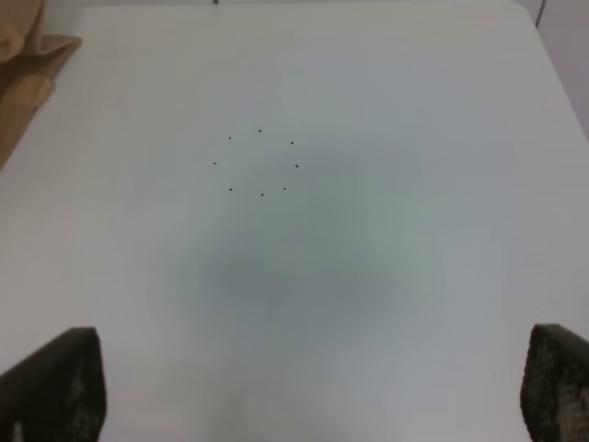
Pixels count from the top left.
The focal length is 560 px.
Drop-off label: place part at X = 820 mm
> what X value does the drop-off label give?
820 mm
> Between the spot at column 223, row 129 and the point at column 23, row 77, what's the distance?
21.8 centimeters.
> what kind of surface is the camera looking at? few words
a plain white tabletop
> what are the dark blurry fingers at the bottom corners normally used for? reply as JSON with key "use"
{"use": "gripping and picking up objects"}
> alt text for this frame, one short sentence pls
A mostly empty white table with a ring of small dark dots and something brown at the top left corner.
